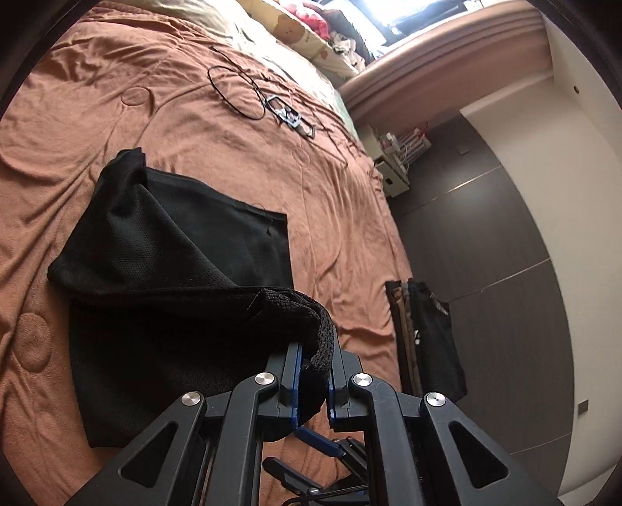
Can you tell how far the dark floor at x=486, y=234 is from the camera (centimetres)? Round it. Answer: 111 cm
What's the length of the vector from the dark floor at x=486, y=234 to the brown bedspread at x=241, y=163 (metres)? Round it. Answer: 1.36 m
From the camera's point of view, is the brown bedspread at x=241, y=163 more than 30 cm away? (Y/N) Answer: Y
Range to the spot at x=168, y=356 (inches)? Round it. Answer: 6 in
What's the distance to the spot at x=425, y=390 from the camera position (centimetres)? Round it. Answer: 43 cm
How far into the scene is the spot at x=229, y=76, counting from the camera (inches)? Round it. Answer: 15 in
